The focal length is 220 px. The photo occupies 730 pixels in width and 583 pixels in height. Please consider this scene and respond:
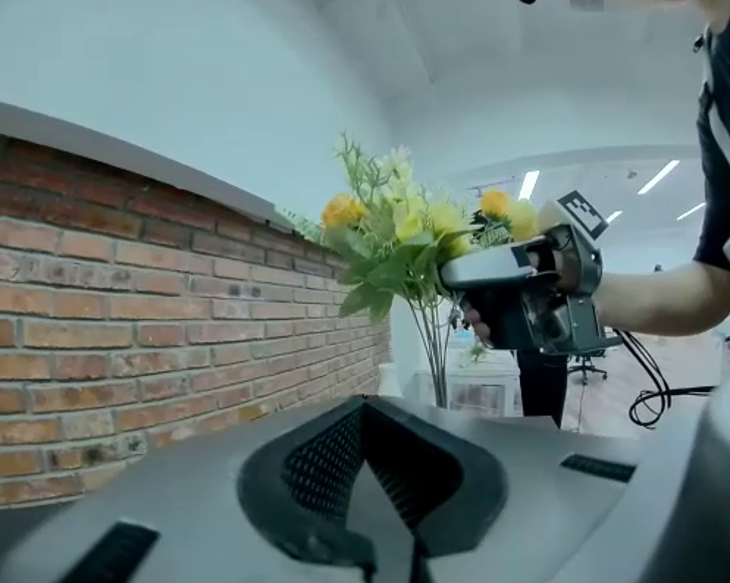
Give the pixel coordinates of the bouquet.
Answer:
(391, 235)

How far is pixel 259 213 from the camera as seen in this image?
605mm

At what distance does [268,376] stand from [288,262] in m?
0.402

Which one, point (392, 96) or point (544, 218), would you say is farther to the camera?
point (392, 96)

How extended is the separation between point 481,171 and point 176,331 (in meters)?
1.972

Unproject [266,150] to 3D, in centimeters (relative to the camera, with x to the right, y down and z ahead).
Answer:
(-27.9, -40.1, 53.7)

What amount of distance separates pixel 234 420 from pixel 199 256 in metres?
0.456

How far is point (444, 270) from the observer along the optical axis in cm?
17.5

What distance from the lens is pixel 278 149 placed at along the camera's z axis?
57.8cm

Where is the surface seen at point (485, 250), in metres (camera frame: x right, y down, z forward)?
(0.098, -0.034, 0.166)

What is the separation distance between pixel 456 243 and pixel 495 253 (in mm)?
34

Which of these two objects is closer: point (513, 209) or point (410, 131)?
point (513, 209)

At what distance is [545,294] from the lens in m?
0.171

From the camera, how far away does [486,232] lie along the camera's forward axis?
0.188 meters

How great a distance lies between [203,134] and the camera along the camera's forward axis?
368 mm

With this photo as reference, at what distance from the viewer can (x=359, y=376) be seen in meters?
1.120

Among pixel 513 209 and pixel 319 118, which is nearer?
pixel 513 209

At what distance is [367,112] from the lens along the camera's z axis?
127.6 cm
